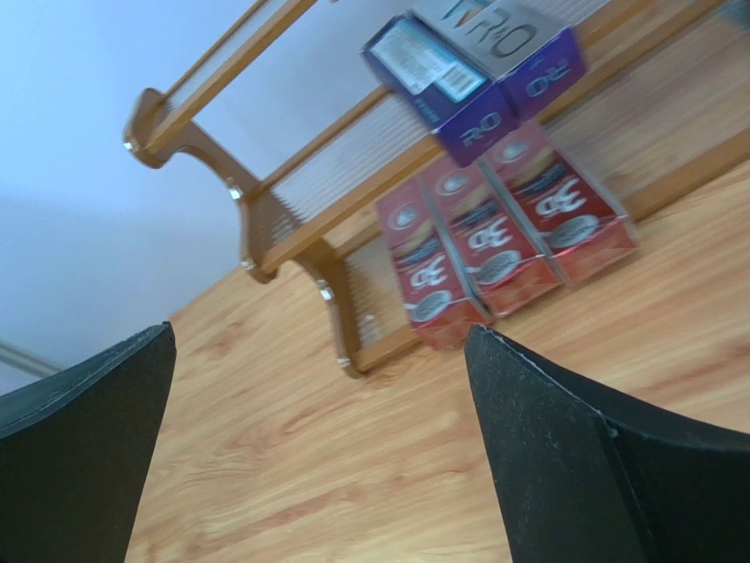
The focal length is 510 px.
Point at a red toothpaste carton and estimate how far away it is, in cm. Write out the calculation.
Pixel: (508, 268)
Opposite edges: (456, 250), (510, 215)
Apparent span = sqrt((510 - 456)^2 + (250 - 215)^2) = 64 px
True span: about 5.3 cm
Depth = focal length * true span / apparent span = 510 * 5.3 / 64 = 42.2 cm
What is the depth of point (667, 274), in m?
0.37
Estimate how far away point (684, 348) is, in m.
0.33
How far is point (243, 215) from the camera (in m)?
0.49
